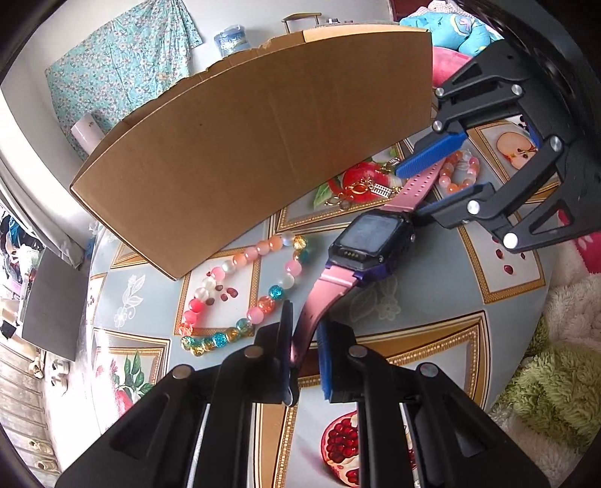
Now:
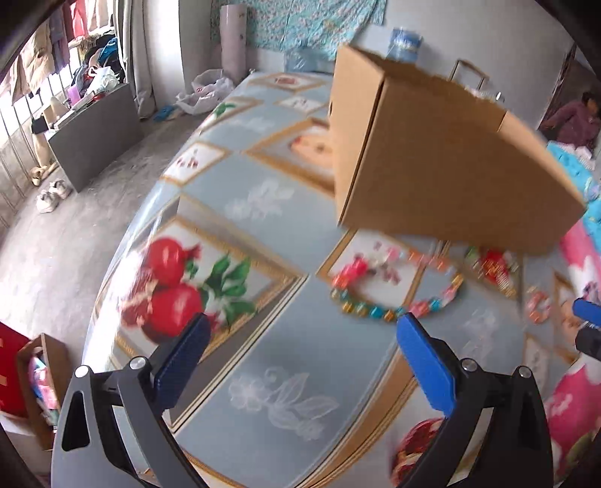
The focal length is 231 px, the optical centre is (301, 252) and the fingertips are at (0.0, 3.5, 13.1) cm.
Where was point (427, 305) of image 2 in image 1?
[267, 299]
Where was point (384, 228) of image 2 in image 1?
[210, 253]
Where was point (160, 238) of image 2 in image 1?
[98, 369]
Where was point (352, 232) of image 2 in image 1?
[187, 278]
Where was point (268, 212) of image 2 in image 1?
[135, 305]
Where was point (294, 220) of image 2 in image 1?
[149, 300]
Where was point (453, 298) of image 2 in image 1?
[302, 267]
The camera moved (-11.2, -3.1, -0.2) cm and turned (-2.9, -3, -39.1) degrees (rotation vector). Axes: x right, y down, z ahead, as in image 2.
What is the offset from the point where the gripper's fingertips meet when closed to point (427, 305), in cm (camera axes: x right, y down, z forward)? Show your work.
In image 1: (267, 299)
Lens distortion: too large to triangulate
Estimated depth ≈ 13.9 cm
Right of the camera ≈ 8.7 cm
Down from the camera ≈ 3.6 cm
From the fingertips = (right, down, depth) - fingertips = (8.7, 3.6, 13.9) - (0.0, 3.5, 13.1) = (8.7, 0.1, 0.8) cm
Is that point where the fingertips would close? no
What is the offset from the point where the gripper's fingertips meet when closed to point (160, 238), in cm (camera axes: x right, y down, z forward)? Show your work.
In image 1: (98, 369)
Lens distortion: too large to triangulate
Estimated depth ≈ 15.5 cm
Right of the camera ≈ -10.9 cm
Down from the camera ≈ -1.1 cm
From the fingertips = (right, down, depth) - fingertips = (-10.9, -1.1, 15.5) - (0.0, 3.5, 13.1) = (-10.9, -4.6, 2.4) cm
Is that point where the fingertips would close? no
